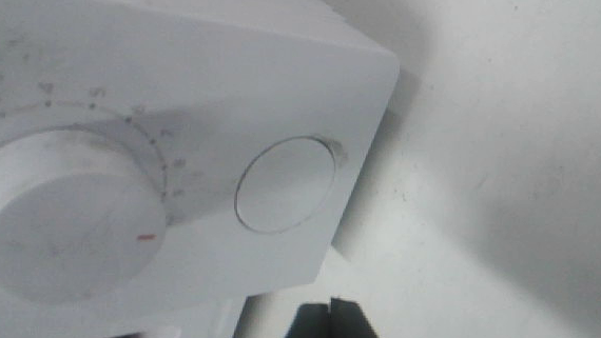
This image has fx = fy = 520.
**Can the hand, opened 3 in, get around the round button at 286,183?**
yes

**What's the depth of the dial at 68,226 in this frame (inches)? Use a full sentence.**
The depth of the dial at 68,226 is 4.4 in.

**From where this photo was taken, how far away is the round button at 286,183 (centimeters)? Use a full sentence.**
In this image, the depth of the round button at 286,183 is roughly 16.3 cm.

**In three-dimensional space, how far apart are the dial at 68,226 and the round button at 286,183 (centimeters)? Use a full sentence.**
The distance of the dial at 68,226 from the round button at 286,183 is about 6.7 cm.

